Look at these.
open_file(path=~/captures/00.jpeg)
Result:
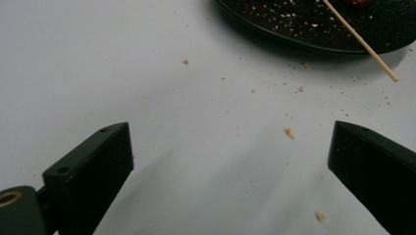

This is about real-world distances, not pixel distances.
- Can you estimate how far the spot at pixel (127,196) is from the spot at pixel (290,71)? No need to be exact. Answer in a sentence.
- The straight-line distance between the spot at pixel (290,71) and the spot at pixel (127,196) is 14 centimetres.
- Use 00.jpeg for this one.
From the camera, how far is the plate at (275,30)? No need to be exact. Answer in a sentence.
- The depth of the plate at (275,30) is 17 centimetres.
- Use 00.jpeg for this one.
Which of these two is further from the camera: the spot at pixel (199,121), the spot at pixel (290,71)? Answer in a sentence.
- Of the pair the spot at pixel (199,121) and the spot at pixel (290,71), the one farther out is the spot at pixel (290,71).
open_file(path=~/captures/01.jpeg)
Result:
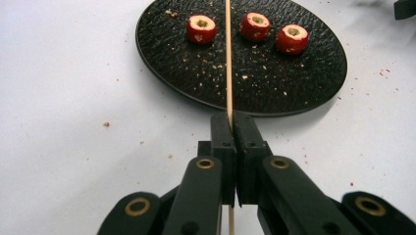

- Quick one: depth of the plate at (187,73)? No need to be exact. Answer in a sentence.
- The plate at (187,73) appears at a camera distance of 18 centimetres.
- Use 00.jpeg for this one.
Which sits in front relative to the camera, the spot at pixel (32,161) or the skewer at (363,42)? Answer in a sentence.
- Out of the spot at pixel (32,161) and the skewer at (363,42), closest to the camera is the spot at pixel (32,161).
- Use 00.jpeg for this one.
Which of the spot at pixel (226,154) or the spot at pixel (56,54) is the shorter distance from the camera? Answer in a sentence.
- Between the spot at pixel (226,154) and the spot at pixel (56,54), the one closer to the camera is the spot at pixel (226,154).
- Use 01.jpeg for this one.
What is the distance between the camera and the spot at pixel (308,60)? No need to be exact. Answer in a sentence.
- The distance from the camera to the spot at pixel (308,60) is 22 centimetres.
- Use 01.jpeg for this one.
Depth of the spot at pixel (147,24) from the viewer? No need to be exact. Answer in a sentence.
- From the lens, the spot at pixel (147,24) is about 21 centimetres away.
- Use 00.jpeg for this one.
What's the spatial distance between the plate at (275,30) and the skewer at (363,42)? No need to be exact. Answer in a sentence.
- Taking depth into account, the plate at (275,30) and the skewer at (363,42) are 7 centimetres apart.
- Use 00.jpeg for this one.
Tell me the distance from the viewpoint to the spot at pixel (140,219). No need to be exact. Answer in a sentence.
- The depth of the spot at pixel (140,219) is 10 centimetres.
